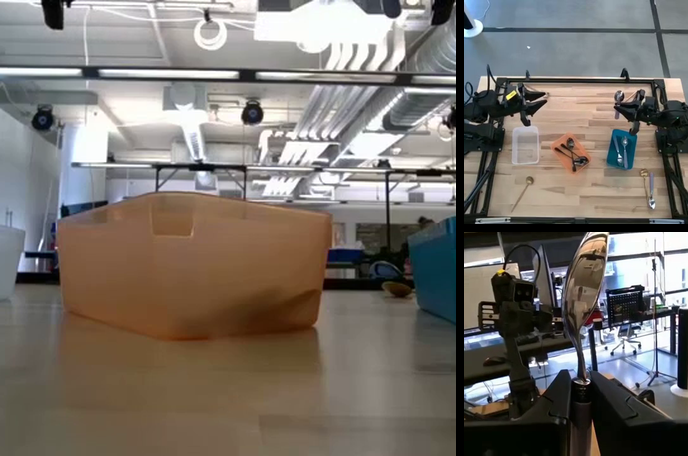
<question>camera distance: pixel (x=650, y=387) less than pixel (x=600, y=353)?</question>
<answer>yes</answer>
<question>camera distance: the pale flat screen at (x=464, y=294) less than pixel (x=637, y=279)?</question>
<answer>yes</answer>
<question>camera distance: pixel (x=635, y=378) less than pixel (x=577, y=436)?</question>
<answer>no</answer>
